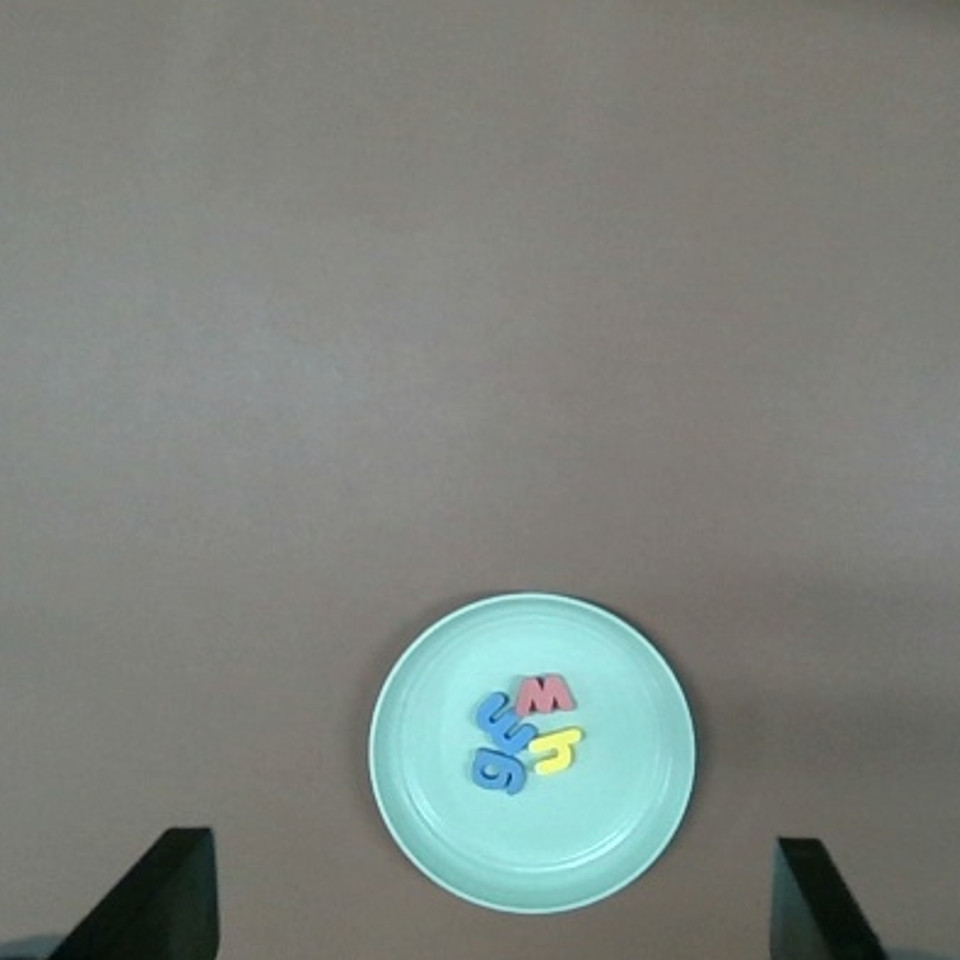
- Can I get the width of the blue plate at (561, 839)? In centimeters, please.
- 19.8 centimeters
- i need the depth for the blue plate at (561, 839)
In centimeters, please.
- 59.8 centimeters
